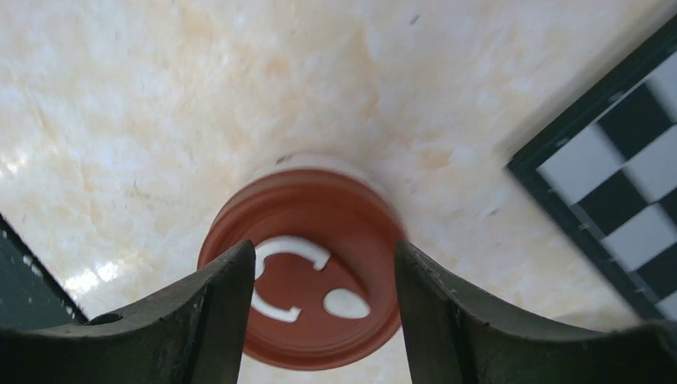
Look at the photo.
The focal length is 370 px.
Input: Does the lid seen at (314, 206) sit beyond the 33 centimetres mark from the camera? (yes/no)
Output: No
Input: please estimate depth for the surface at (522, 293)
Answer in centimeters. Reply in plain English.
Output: The surface at (522, 293) has a depth from the camera of 27.4 centimetres.
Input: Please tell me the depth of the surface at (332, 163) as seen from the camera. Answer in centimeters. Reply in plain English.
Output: From where the picture was taken, the surface at (332, 163) is about 23.4 centimetres away.
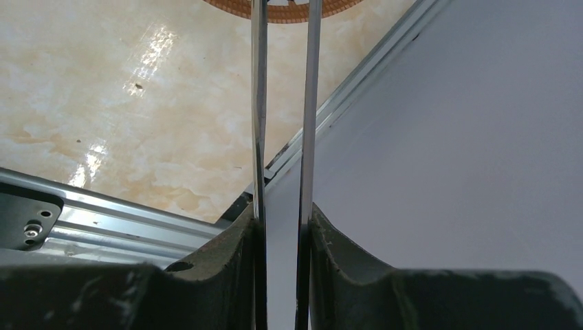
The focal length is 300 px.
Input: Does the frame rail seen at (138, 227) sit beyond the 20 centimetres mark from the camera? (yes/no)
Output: Yes
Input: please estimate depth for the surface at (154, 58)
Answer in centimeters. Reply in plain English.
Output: The surface at (154, 58) has a depth from the camera of 21.3 centimetres.
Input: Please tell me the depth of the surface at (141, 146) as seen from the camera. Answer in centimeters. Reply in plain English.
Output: From where the picture was taken, the surface at (141, 146) is about 25.6 centimetres away.
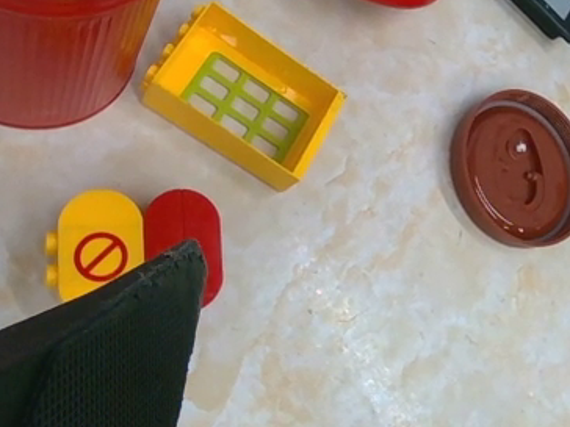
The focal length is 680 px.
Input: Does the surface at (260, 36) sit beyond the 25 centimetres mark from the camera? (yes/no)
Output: Yes
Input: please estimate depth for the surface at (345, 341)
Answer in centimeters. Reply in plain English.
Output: The surface at (345, 341) has a depth from the camera of 41.1 centimetres.
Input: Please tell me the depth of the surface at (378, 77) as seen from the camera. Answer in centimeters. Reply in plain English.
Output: From where the picture was taken, the surface at (378, 77) is about 45.8 centimetres away.
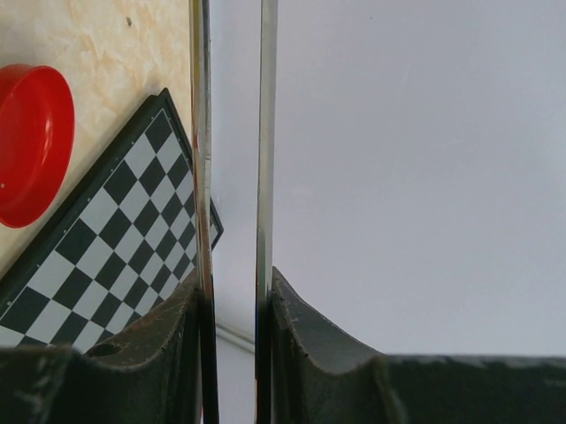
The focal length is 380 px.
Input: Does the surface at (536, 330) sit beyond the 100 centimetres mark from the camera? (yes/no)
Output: No
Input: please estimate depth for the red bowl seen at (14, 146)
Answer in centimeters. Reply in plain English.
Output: The red bowl seen at (14, 146) has a depth from the camera of 26.0 centimetres.
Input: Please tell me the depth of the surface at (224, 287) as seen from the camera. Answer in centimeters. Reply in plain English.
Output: From where the picture was taken, the surface at (224, 287) is about 75.9 centimetres away.
